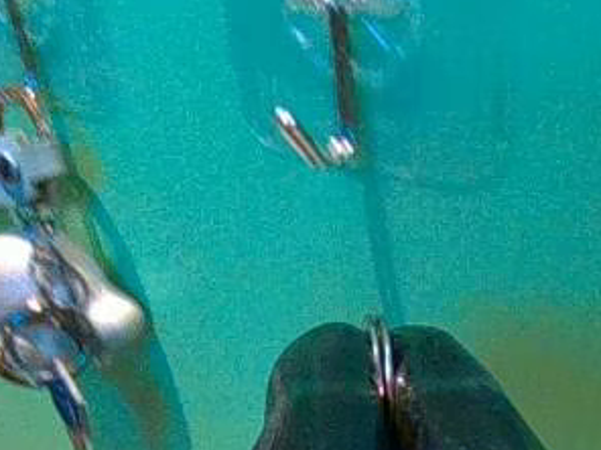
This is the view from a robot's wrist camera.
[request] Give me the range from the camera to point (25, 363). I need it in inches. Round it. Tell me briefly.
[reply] Along the camera's viewing axis, point (25, 363) is 8 in out.
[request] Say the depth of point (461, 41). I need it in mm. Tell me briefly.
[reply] From where the picture was taken, point (461, 41) is about 119 mm away.
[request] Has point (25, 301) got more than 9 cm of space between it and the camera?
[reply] yes
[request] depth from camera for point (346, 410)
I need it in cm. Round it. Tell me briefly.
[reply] Point (346, 410) has a depth from the camera of 8 cm.
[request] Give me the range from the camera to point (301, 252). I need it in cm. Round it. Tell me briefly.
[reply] Point (301, 252) appears at a camera distance of 15 cm.
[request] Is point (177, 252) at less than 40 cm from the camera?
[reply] yes
